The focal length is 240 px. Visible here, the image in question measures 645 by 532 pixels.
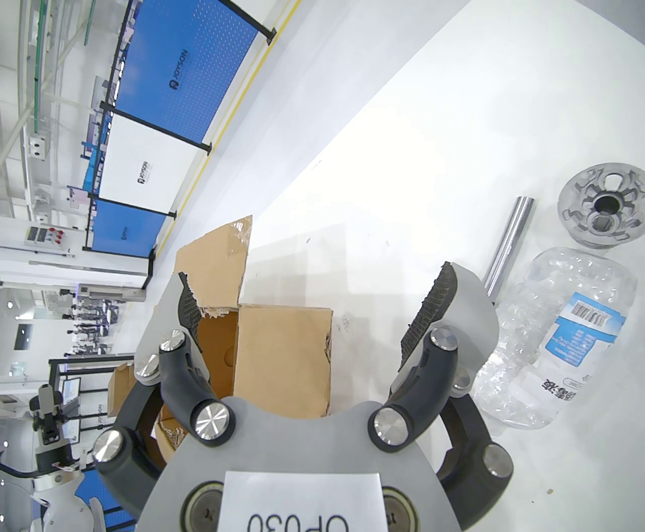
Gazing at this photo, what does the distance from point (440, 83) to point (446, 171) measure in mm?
128

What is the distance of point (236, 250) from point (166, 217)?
421.9 cm

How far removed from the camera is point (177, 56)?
208.1 centimetres

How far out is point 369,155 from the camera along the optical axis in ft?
1.226

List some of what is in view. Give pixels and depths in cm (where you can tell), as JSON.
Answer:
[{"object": "clear plastic bottle", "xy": [555, 342]}, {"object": "grey metal hub", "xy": [602, 203]}, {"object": "metal rod", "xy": [508, 242], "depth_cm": 21.8}]

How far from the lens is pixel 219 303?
0.304 meters

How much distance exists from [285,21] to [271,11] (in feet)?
0.532

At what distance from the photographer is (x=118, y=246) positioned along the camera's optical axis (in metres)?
3.943

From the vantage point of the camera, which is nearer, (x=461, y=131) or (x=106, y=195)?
(x=461, y=131)

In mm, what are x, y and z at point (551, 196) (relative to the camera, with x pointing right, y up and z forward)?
(228, 60, 207)

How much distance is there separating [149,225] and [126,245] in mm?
669

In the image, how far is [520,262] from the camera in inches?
8.57

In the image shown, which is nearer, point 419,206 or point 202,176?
point 419,206

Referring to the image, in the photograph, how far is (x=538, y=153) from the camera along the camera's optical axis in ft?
0.710

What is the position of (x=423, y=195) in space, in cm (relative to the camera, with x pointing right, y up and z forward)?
(14.4, 8.3, 30.2)

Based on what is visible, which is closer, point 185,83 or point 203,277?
point 203,277

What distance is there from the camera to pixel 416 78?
32.6 centimetres

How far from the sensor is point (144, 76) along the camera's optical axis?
2.143 metres
